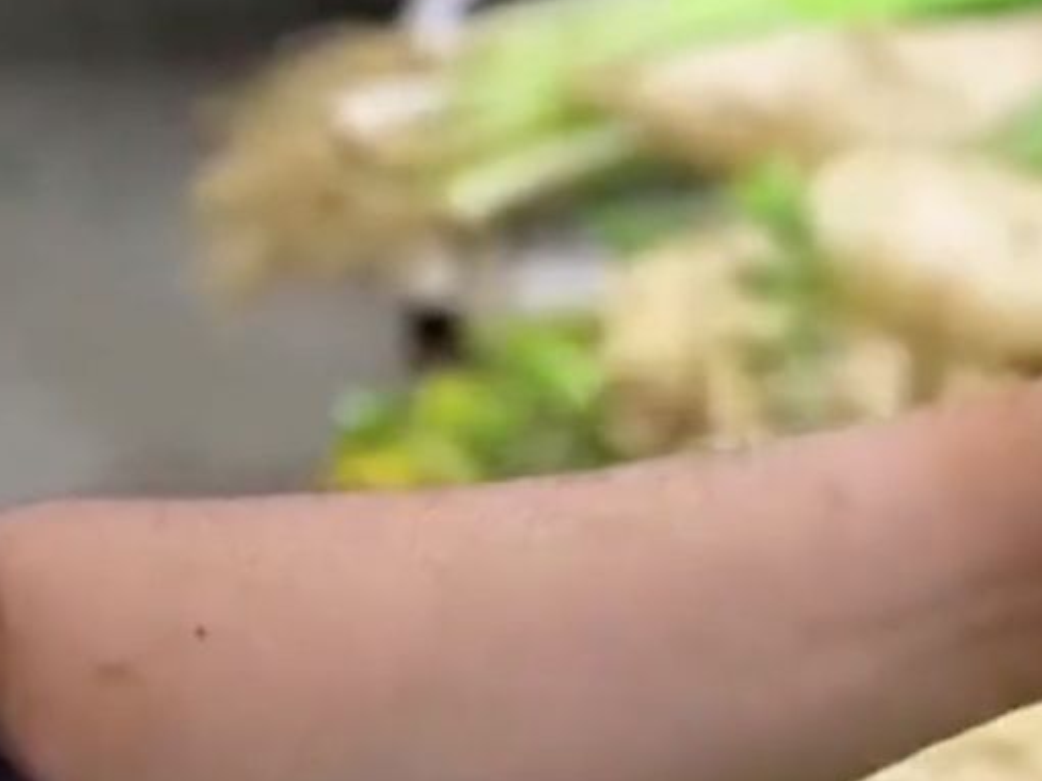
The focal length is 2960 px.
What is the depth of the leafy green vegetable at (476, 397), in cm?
127.1
